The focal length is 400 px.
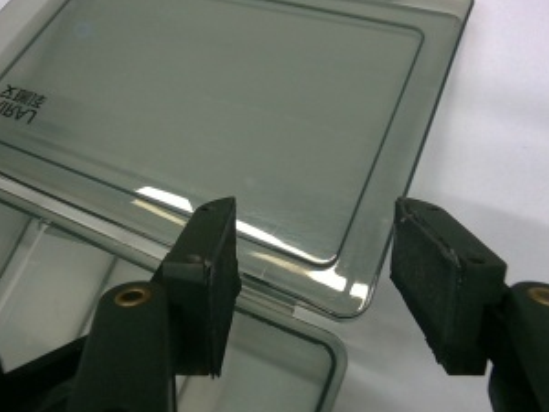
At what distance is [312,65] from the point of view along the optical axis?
0.524 ft

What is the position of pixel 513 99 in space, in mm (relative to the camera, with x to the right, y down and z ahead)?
(89, -40, 145)

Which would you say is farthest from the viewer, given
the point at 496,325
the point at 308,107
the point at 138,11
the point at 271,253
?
the point at 138,11

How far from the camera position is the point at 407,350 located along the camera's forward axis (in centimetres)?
13.1

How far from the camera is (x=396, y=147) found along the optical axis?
14.0 centimetres

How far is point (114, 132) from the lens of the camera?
0.16 metres

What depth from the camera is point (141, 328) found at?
6.1 centimetres

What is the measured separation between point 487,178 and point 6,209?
0.616ft

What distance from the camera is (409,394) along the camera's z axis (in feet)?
0.42

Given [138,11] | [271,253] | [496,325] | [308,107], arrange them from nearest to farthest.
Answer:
[496,325] < [271,253] < [308,107] < [138,11]

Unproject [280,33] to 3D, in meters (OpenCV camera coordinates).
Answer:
(0.003, -0.073, 0.168)

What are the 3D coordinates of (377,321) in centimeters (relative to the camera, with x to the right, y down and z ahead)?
(3.6, 4.0, 13.5)

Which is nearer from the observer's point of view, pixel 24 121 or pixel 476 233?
pixel 476 233

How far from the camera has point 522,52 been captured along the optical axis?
14.9 centimetres

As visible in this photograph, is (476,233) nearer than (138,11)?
Yes

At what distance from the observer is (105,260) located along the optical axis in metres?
0.15

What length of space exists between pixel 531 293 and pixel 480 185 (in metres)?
0.08

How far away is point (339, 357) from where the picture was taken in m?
0.10

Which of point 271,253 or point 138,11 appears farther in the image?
point 138,11

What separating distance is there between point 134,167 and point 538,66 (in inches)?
6.22

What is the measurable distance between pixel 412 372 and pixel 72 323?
0.402 ft

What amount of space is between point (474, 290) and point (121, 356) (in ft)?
0.19

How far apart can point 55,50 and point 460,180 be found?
7.33 inches
